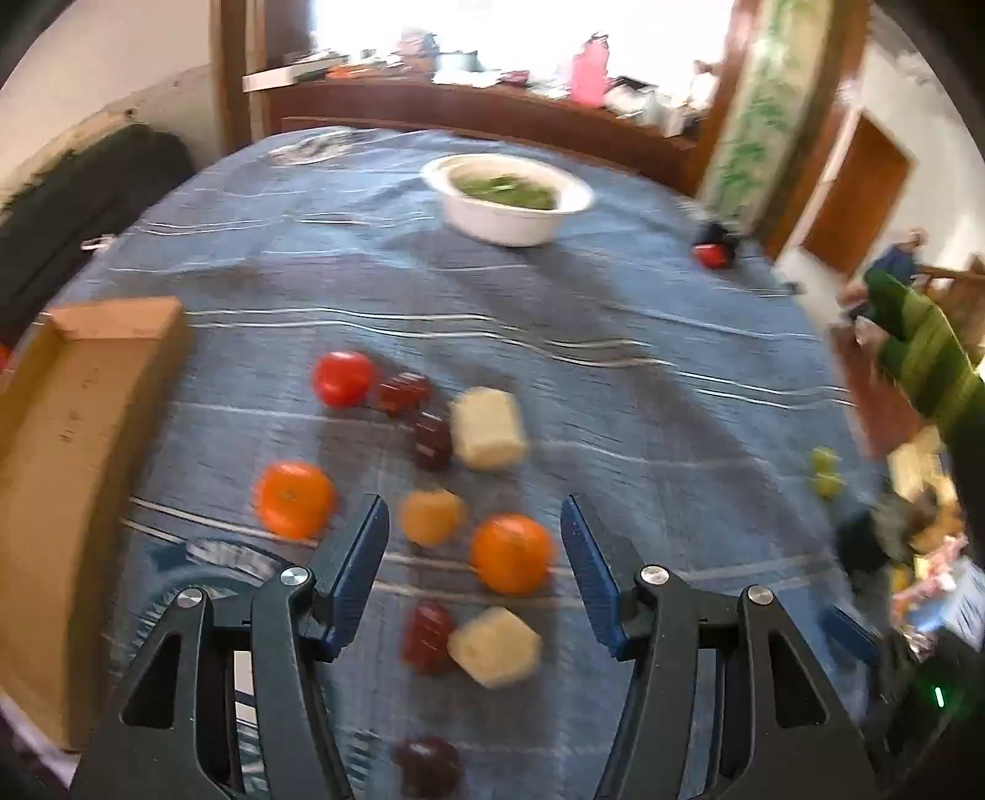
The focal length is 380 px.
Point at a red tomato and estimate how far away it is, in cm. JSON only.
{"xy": [342, 377], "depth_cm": 20.1}
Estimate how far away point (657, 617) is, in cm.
6.1
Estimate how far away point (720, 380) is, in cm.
28.5
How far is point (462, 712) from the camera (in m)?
0.13
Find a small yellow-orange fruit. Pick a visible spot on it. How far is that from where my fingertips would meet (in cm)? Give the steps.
Where the fingertips would meet: at (472, 502), depth ≈ 13.1 cm
Small yellow-orange fruit: at (430, 516), depth ≈ 16.8 cm
Ahead = object depth - fingertip depth = 16.8 - 13.1 = 3.7 cm
Right of the fingertips ≈ -1.9 cm
Down from the fingertips ≈ 1.7 cm
Straight-line distance = √(ahead² + right² + down²) = √(3.7² + (-1.9)² + 1.7²) = 4.5 cm
